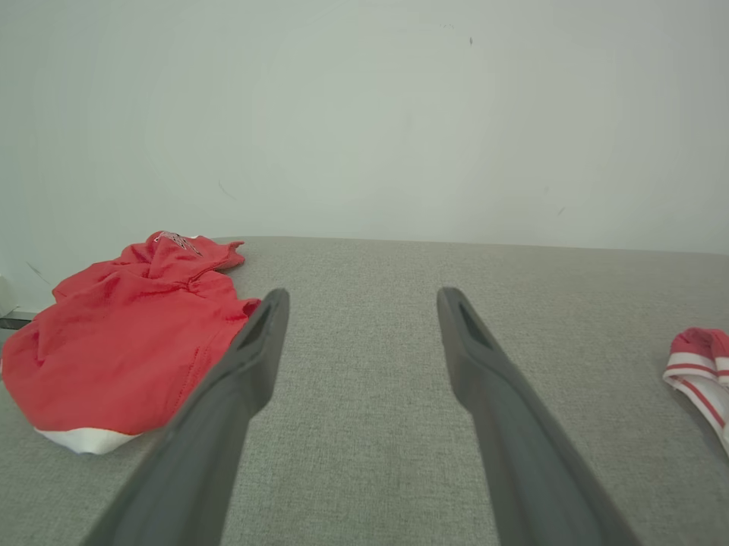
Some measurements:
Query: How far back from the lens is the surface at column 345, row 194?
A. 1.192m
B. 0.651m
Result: B.
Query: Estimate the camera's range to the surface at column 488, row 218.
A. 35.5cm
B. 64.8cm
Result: B.
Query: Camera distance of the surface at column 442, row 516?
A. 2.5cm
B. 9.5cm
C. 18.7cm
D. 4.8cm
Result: C.
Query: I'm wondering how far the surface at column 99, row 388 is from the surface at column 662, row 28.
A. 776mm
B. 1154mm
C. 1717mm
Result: A.
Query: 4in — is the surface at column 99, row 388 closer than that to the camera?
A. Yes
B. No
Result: B.
